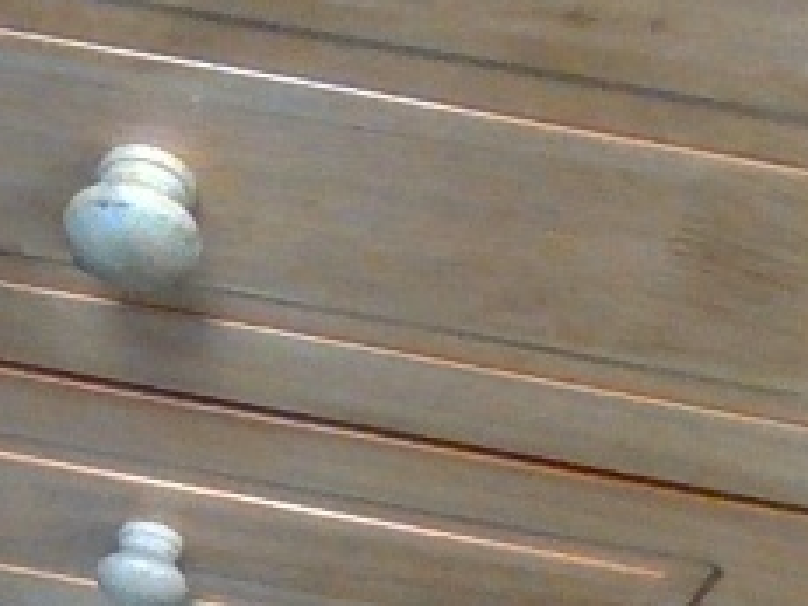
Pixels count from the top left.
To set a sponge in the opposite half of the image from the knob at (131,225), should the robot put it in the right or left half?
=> right
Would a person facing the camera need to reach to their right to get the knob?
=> yes
